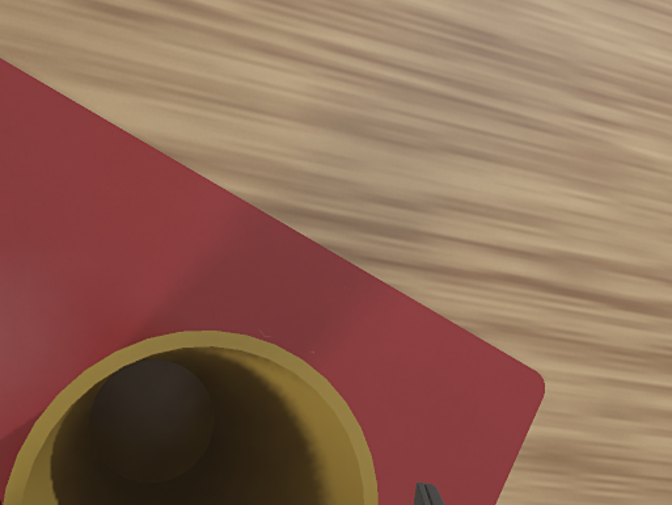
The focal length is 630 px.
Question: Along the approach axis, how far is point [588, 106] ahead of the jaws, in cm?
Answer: approx. 18.4 cm

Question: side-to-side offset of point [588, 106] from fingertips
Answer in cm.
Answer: right 15.5 cm

